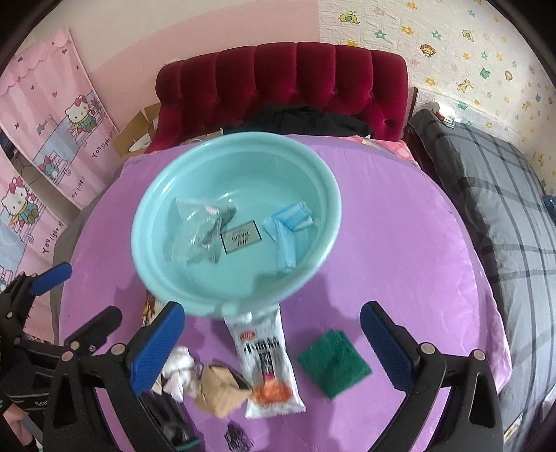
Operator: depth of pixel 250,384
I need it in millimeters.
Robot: 215
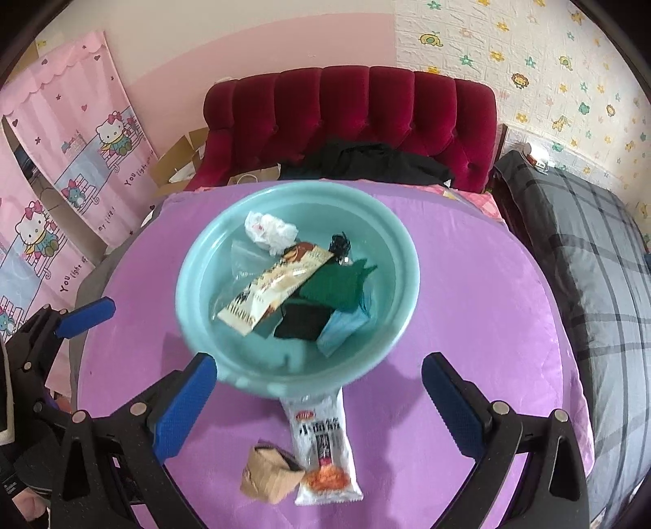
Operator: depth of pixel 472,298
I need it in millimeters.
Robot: 298
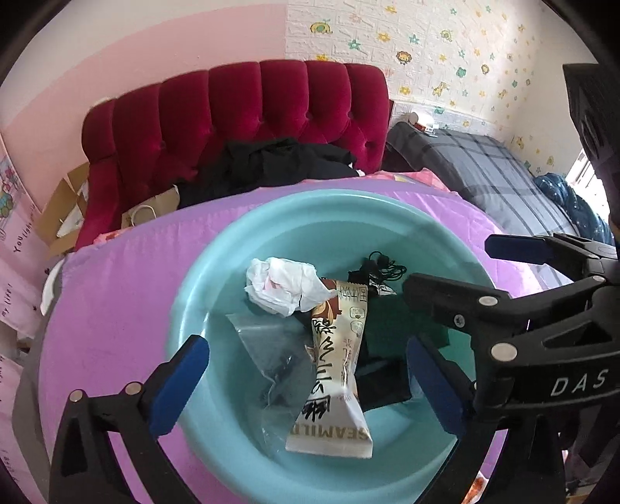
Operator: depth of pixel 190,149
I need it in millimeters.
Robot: 690
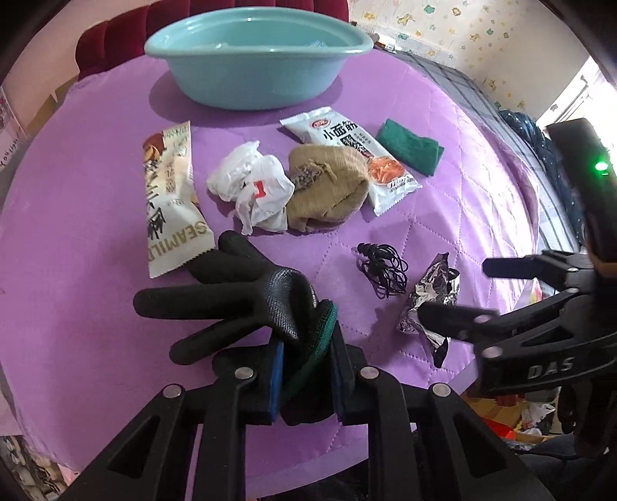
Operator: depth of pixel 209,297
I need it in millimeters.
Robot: 110
